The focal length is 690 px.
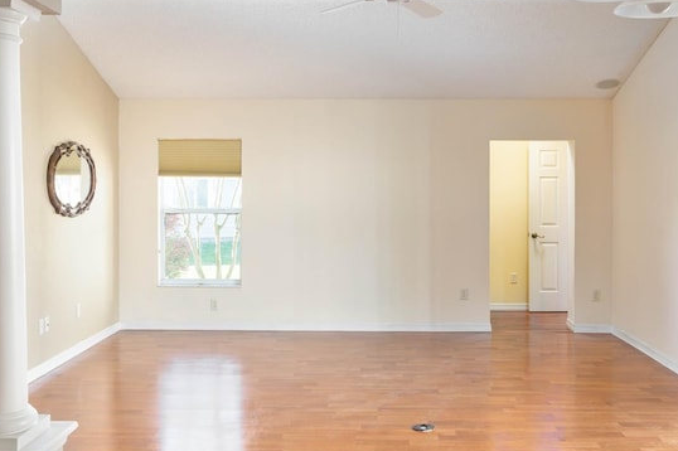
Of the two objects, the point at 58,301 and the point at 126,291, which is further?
the point at 126,291

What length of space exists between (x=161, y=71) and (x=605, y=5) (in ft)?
13.2

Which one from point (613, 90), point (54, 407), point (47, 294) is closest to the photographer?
point (54, 407)

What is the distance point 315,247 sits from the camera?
7.23m

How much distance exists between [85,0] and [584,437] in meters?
4.76

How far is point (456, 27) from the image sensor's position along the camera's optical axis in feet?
18.9

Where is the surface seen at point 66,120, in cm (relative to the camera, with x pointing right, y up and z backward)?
(-233, 90, -600)

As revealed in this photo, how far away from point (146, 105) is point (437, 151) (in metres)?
3.07

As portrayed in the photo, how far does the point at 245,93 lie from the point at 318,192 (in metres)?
1.25

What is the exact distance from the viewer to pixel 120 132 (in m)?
7.30

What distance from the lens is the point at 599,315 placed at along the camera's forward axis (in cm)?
705

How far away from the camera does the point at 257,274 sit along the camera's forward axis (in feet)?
23.9

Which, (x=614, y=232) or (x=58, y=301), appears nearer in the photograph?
(x=58, y=301)

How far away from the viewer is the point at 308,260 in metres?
7.24

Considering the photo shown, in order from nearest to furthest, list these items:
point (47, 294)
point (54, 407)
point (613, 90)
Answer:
point (54, 407)
point (47, 294)
point (613, 90)

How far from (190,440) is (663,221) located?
407 cm

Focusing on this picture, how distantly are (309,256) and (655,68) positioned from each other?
373 centimetres

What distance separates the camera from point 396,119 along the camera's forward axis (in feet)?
23.5

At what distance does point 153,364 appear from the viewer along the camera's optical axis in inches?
228

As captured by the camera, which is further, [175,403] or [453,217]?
[453,217]

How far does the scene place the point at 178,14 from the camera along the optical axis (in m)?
5.65

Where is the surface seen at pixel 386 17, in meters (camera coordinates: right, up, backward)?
(0.39, 1.70, -5.62)

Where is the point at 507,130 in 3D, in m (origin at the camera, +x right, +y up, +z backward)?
(1.74, 0.98, -7.08)
